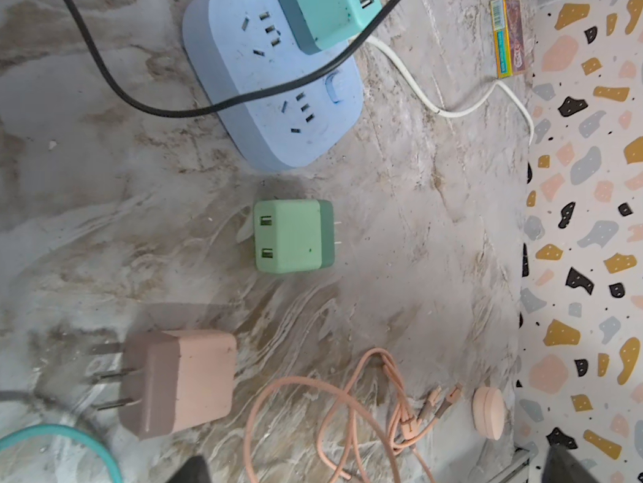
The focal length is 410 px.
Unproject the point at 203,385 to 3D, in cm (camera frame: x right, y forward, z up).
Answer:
(-5.5, 20.7, -6.4)

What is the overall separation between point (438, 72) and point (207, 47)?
27.3 centimetres

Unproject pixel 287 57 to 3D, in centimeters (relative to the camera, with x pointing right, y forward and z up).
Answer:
(-1.8, 23.4, 9.6)

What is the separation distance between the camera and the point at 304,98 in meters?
0.24

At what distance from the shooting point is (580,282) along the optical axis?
59.8 cm

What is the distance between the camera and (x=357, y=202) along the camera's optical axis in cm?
32.2

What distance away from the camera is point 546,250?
636mm

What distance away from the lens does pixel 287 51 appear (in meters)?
0.23

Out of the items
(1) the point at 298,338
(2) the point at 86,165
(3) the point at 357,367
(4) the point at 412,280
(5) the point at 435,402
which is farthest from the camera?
(5) the point at 435,402

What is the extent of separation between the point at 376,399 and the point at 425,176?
0.641 feet

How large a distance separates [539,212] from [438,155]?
345mm

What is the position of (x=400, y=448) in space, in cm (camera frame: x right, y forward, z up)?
(7.1, 35.4, -16.8)

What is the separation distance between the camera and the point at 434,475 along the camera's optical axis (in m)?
0.41

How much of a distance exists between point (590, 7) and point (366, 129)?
57.1 centimetres

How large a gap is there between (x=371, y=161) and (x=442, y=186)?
116mm

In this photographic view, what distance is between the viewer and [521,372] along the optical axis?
0.64m

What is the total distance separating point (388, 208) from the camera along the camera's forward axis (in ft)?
1.15

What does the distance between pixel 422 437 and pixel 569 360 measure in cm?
35.1

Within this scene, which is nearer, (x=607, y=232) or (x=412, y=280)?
(x=412, y=280)

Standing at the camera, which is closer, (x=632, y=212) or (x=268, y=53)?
(x=268, y=53)

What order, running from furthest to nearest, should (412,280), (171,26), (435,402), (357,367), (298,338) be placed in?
(435,402) > (412,280) > (357,367) > (298,338) > (171,26)

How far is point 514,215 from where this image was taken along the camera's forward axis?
560 millimetres

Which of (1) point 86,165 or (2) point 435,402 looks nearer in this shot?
(1) point 86,165
